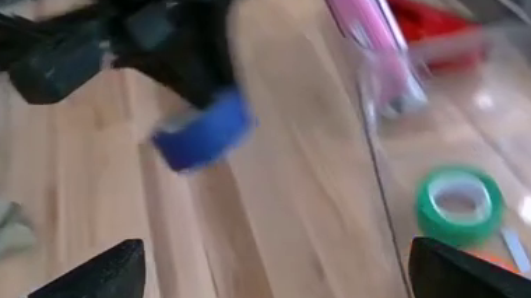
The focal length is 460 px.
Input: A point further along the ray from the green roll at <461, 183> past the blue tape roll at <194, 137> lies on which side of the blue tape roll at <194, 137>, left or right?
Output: Left
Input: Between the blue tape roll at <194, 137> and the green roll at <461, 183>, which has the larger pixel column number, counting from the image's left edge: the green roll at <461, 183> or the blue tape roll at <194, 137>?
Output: The green roll
